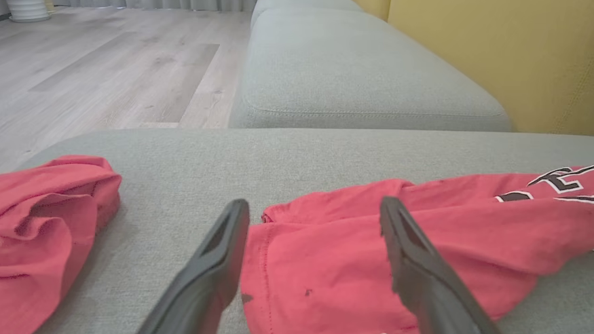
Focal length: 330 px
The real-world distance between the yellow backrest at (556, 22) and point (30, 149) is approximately one hundred forty-six centimetres.
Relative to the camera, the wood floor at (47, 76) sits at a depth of one hundred sixty-eight centimetres.
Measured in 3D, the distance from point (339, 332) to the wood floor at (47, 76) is two hundred three centimetres.
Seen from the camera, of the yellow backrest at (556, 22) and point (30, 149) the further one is point (30, 149).
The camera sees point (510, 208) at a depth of twenty-two centimetres.
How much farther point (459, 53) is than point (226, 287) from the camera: eighty-five centimetres.
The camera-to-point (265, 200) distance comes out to thirty-one centimetres.
